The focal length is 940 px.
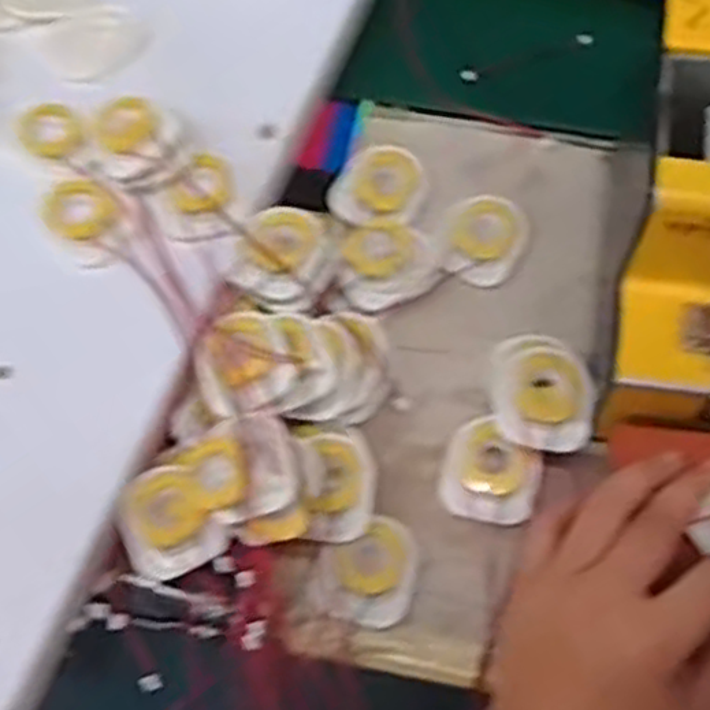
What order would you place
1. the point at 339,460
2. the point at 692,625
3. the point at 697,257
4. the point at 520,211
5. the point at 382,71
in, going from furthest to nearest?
the point at 382,71, the point at 520,211, the point at 339,460, the point at 697,257, the point at 692,625

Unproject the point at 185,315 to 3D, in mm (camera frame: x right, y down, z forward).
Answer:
(-92, -21, 517)

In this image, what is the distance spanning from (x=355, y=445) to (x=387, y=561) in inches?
2.53

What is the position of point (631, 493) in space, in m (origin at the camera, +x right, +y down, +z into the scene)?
(0.129, 0.064, 0.428)

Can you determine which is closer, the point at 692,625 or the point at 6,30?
the point at 692,625

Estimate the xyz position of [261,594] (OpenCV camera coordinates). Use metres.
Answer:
(-0.047, 0.122, 0.467)

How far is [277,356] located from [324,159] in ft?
0.533

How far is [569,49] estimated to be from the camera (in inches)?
25.14

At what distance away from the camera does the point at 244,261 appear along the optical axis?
1.730ft

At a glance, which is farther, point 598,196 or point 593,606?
point 598,196

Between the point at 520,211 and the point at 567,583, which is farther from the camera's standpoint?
the point at 520,211

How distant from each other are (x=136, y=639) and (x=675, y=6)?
40.3 cm

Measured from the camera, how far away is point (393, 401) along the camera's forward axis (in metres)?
0.516

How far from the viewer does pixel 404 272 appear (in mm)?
546

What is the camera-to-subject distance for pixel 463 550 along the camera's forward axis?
0.480m

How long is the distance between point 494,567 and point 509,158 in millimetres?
259

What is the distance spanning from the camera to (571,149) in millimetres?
582

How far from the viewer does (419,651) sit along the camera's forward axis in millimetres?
459

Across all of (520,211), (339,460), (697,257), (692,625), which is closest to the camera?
(692,625)

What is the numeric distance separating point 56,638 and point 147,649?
0.147 feet

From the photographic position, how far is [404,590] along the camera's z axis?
0.472 m

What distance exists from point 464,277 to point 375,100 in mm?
146

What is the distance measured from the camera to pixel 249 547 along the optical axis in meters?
0.471
